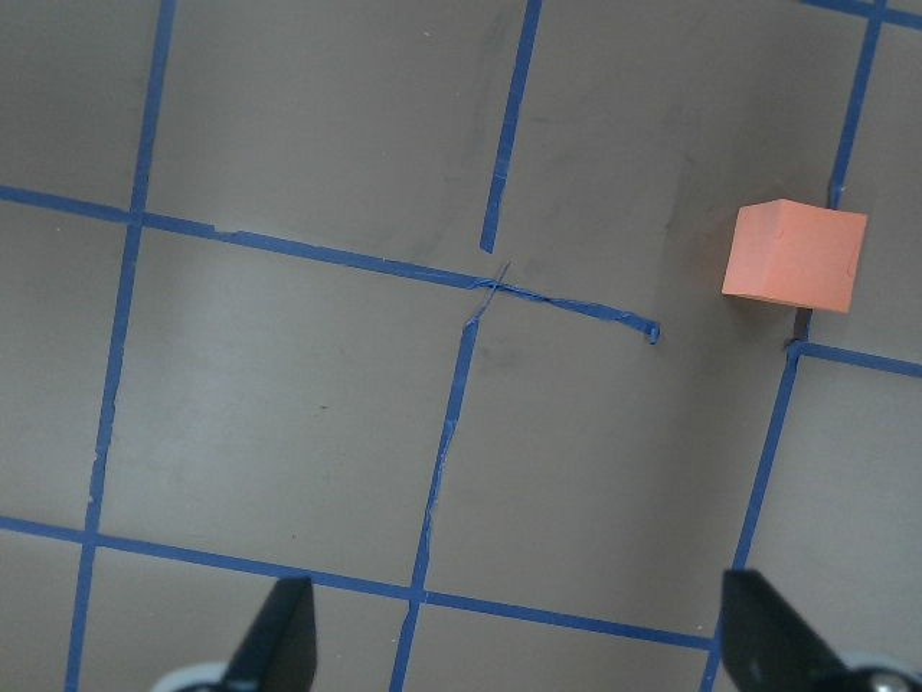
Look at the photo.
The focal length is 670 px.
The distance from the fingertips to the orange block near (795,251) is 35.2 centimetres.
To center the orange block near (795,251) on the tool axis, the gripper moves 19.7 centimetres to the right and 9.1 centimetres up.
